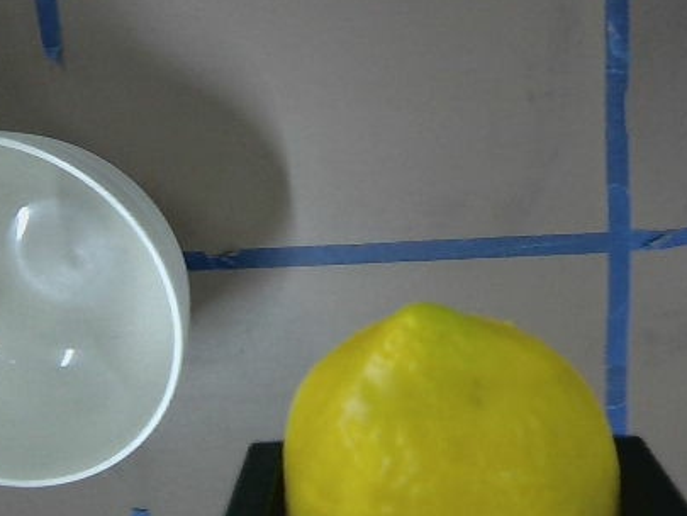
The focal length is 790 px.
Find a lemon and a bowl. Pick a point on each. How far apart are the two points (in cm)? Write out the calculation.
Lemon: pixel (452, 465), depth ≈ 12.5 cm
Bowl: pixel (14, 287), depth ≈ 38.0 cm
Gap in the image plane ≈ 18.9 cm
Depth gap = 38.0 - 12.5 = 25.5 cm
Straight-line distance = √(gap in the image plane² + depth gap²) = √(18.9² + 25.5²) = 31.7 cm
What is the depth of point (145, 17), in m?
0.341
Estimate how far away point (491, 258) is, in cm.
36.2
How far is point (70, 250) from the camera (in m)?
0.375
